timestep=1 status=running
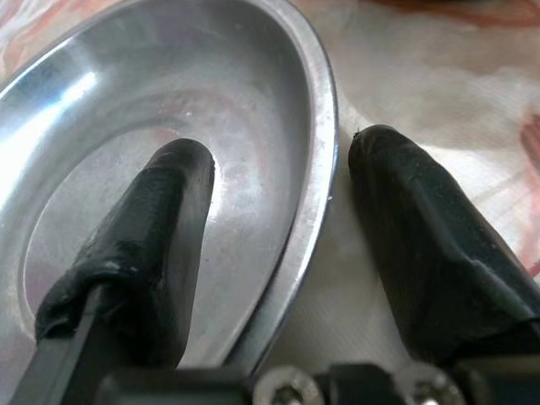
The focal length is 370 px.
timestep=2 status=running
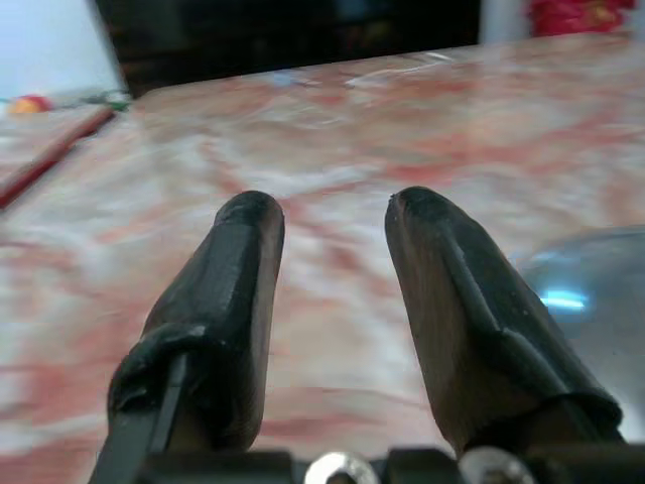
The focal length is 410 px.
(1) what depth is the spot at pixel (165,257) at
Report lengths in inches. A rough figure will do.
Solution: 11 inches
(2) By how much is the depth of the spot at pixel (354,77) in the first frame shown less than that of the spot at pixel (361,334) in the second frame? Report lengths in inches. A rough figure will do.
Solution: 3 inches
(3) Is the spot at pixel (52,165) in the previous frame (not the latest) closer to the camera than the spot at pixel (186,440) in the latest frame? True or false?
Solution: false
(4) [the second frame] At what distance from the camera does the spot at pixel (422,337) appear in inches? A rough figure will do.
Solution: 3 inches
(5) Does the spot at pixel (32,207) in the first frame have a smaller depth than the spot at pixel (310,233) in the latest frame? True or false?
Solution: true
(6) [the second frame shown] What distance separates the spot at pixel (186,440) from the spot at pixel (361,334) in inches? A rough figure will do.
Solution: 5 inches
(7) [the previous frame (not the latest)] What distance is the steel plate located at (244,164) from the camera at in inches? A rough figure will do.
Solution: 5 inches
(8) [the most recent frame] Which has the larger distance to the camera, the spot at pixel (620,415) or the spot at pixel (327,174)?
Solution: the spot at pixel (327,174)
